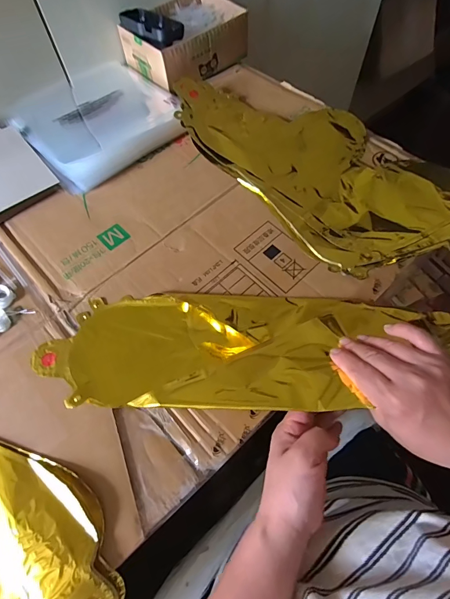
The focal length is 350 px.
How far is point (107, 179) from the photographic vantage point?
1.709 feet

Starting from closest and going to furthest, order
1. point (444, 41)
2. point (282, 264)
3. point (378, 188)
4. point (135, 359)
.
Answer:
1. point (135, 359)
2. point (282, 264)
3. point (378, 188)
4. point (444, 41)

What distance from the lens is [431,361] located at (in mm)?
287

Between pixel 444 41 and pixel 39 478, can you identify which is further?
pixel 444 41

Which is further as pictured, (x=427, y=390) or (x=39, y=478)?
(x=39, y=478)

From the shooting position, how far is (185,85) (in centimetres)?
55.5

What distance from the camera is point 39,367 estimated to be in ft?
1.25

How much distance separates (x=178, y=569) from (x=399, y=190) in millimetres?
583

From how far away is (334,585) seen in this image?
0.29 meters

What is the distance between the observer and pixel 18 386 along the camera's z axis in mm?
373

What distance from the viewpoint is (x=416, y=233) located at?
447 millimetres

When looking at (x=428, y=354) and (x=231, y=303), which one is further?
(x=231, y=303)

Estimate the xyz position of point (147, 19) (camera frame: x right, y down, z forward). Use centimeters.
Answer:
(-13.2, -47.6, 60.0)

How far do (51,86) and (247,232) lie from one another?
18.56 inches

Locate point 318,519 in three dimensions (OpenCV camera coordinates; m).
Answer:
(0.084, 0.198, 0.309)

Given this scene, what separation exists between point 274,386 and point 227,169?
0.33 m

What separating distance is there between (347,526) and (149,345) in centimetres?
27.1

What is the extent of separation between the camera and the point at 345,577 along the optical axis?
29.7cm

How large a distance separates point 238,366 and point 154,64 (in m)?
0.52

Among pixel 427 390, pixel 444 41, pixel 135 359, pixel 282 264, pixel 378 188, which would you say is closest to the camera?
pixel 427 390

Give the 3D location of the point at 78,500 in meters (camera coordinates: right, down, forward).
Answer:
(-0.129, 0.178, 0.306)

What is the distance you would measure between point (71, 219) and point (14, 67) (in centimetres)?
34.6

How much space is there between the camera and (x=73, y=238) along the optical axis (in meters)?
0.47
